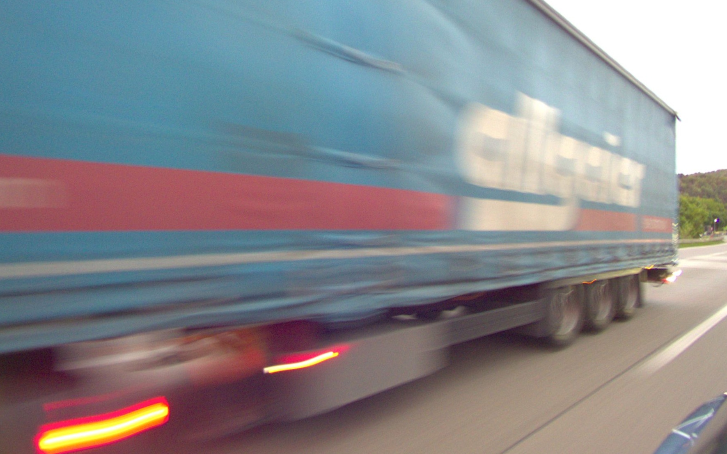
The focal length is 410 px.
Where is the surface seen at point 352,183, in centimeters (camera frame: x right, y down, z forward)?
(-7, -28, 272)

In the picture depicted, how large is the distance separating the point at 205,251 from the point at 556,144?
4.34 metres

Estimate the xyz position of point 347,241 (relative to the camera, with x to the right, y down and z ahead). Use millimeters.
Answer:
(-108, 93, 2695)

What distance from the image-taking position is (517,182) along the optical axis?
4250 mm

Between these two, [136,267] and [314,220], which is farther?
[314,220]

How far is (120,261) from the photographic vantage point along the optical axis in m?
1.79

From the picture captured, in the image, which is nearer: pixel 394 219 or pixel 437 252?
pixel 394 219

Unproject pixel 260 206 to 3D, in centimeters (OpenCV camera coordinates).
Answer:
(-58, -11, 228)

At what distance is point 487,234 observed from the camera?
3830mm

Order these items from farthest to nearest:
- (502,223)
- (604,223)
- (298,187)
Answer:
(604,223), (502,223), (298,187)

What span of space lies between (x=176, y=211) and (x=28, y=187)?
57 cm

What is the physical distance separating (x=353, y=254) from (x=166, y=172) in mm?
1249

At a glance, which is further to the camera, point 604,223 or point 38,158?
point 604,223

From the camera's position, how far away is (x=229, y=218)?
215 cm

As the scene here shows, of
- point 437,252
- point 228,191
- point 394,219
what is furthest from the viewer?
point 437,252

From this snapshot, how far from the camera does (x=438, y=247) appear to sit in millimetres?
3187

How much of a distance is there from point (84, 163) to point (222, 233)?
67cm

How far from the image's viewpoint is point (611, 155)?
6149 mm

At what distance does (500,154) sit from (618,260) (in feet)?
12.0

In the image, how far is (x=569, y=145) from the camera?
203 inches

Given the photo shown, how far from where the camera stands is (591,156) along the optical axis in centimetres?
566

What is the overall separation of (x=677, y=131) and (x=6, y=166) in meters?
10.7

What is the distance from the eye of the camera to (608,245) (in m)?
6.00
